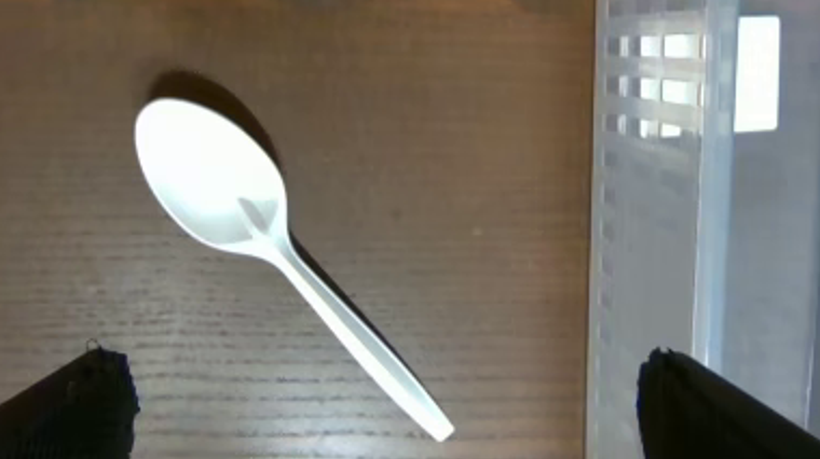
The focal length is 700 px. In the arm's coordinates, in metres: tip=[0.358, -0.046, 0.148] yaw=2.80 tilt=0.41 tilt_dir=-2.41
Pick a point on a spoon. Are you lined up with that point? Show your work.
Spoon: at (212, 173)
Spot straight below the gripper: (287, 196)
Offset right in the image ≈ -0.025 m
Offset up in the image ≈ 0.009 m
Image right, in the arm's axes = (cos(yaw), sin(yaw)) = (cos(2.80), sin(2.80)) = (-0.942, 0.335)
Image up, in the arm's axes = (-sin(yaw), cos(yaw)) = (-0.335, -0.942)
Move = offset right * image right + offset up * image up = -0.025 * (-0.942, 0.335) + 0.009 * (-0.335, -0.942) = (0.021, -0.017) m
Goal = tip + move = (0.358, -0.046) + (0.021, -0.017) = (0.379, -0.063) m
Distance to move = sqrt(0.021^2 + (-0.017)^2) = 0.027 m
Lined up (within 0.02 m)? 0.027 >= 0.02, so no
